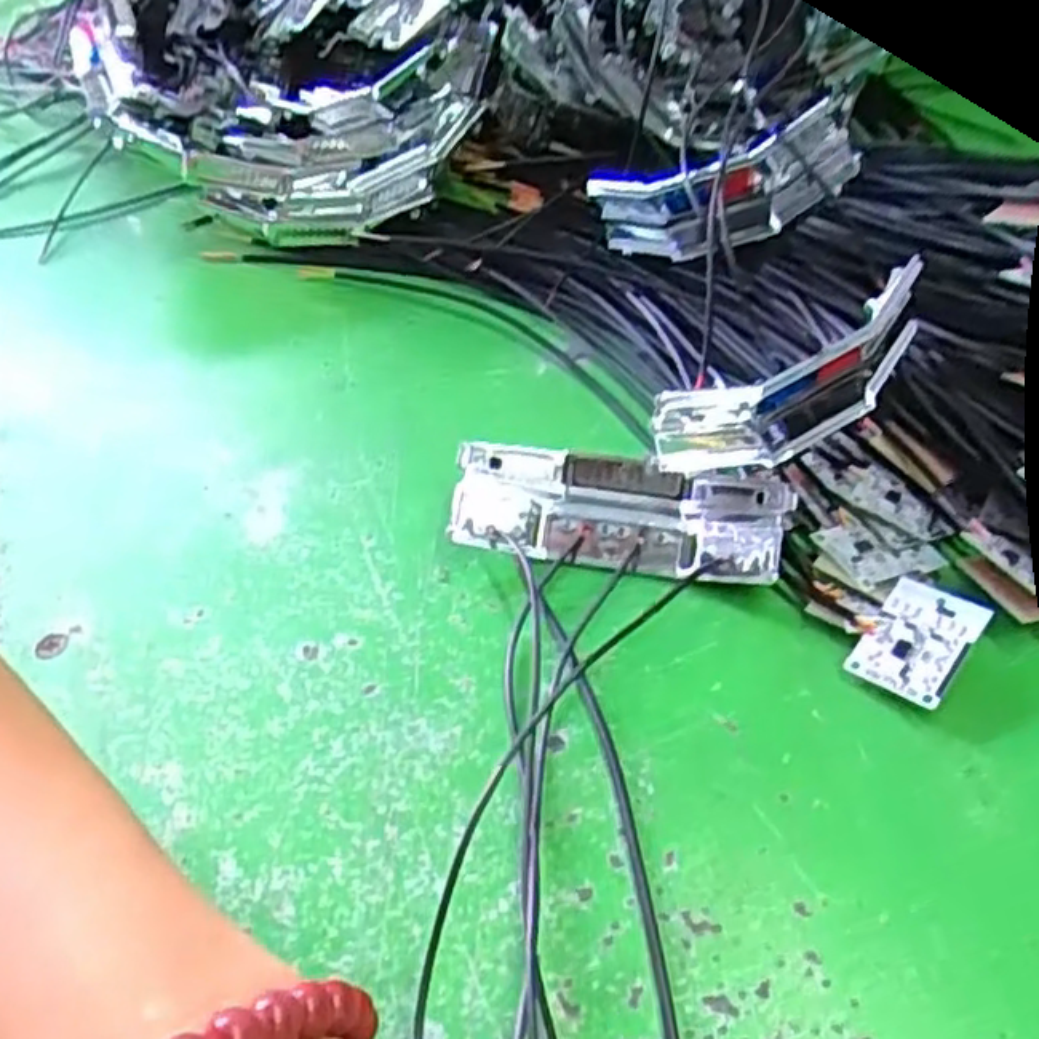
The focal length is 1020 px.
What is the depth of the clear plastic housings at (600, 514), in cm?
30.6
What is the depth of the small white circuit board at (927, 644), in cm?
26.8
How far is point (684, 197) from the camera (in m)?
0.360
